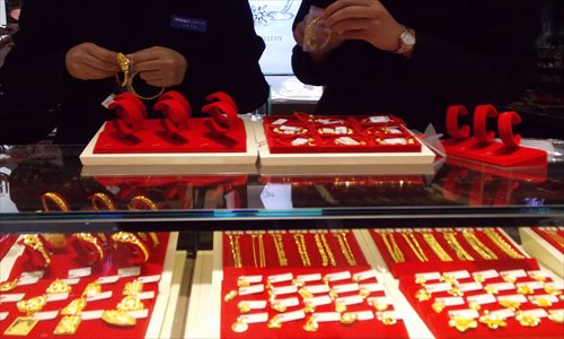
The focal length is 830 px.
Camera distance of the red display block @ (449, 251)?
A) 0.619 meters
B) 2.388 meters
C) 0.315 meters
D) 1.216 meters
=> D
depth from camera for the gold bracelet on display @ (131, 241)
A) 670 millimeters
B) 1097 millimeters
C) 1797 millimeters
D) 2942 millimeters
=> B
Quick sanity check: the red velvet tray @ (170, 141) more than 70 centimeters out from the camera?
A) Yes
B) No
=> A
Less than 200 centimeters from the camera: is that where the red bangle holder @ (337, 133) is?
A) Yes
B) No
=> A
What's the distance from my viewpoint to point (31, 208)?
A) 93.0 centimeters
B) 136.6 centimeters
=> A
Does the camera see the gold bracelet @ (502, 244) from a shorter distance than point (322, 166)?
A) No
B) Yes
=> A
